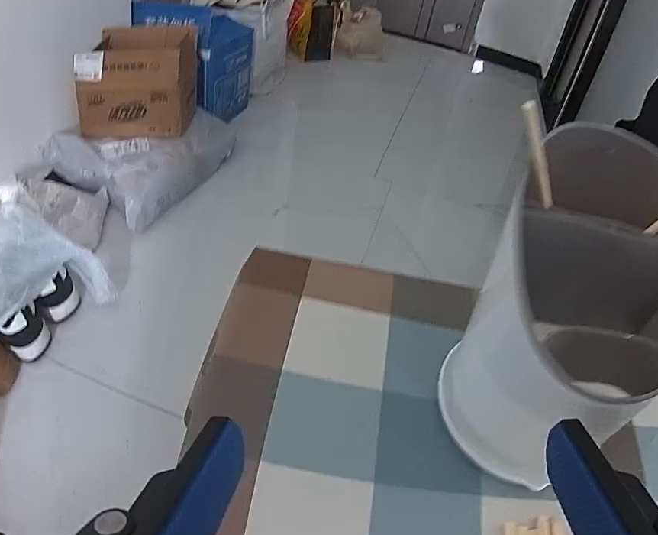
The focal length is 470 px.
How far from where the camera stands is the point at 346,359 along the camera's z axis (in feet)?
0.90

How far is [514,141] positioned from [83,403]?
1.41 meters

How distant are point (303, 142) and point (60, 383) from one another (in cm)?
84.0

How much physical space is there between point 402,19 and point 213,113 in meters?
1.34

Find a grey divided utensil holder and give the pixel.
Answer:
(576, 321)

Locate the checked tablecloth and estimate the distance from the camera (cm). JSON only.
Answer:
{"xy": [333, 475], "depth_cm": 22.1}

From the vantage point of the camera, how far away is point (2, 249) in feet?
2.06

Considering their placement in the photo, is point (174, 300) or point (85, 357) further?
point (174, 300)

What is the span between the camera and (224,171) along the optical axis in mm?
1080

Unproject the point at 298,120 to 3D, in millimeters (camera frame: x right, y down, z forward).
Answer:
(-96, -420, 1304)

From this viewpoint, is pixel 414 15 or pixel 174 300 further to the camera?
pixel 414 15

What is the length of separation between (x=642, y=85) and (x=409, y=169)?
622 mm

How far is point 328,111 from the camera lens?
1.36 meters

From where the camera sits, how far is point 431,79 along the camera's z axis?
1.70m

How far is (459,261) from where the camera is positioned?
968 mm

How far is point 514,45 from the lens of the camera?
1.92m

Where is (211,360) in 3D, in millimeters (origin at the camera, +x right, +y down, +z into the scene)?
(-69, 52, 261)

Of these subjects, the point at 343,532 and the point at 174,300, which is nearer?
the point at 343,532

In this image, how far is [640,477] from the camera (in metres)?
0.23
